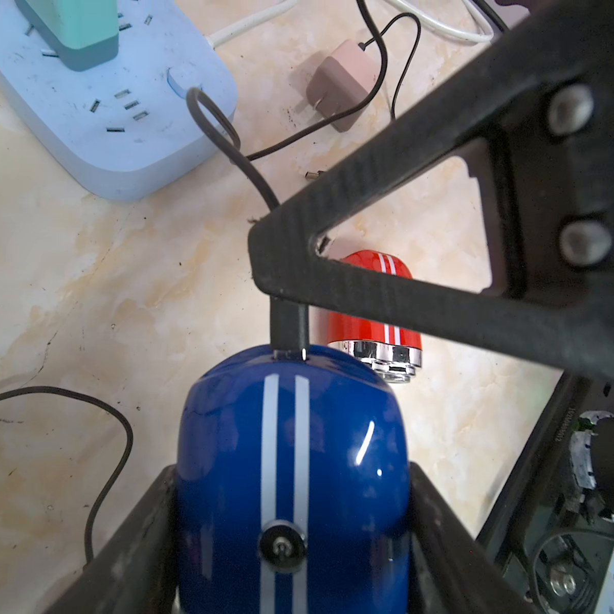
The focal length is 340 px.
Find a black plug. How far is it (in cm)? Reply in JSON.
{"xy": [289, 329], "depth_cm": 8.4}
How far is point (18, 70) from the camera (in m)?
0.149
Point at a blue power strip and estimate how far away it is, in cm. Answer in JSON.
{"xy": [108, 106], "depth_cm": 16.0}
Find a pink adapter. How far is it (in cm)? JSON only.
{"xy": [342, 85], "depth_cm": 23.0}
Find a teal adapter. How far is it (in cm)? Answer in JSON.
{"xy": [71, 31], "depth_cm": 14.0}
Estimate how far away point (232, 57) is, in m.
0.234
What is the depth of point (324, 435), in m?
0.072
